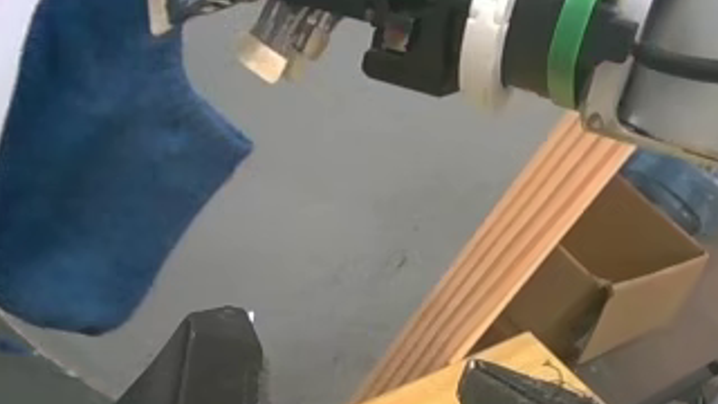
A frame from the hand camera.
- Find the depth of the blue sock at pixel 113,153. Round it. Reply in plain English.
- It's 12 inches away.
- Could a parallel gripper set to 7 inches close around the blue sock at pixel 113,153? Answer yes or no.
- Yes.
